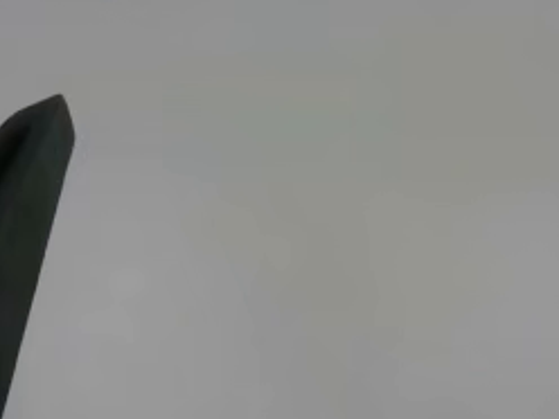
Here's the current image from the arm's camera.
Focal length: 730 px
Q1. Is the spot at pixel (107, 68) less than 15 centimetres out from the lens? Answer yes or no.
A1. no

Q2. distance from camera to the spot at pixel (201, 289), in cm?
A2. approx. 27.7 centimetres

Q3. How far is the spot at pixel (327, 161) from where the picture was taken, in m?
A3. approx. 0.320 metres

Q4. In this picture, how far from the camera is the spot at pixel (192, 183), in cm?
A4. approx. 31.3 centimetres

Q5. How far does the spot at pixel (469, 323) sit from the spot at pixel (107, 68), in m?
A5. approx. 0.219 metres

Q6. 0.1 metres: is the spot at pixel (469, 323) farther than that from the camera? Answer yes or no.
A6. yes

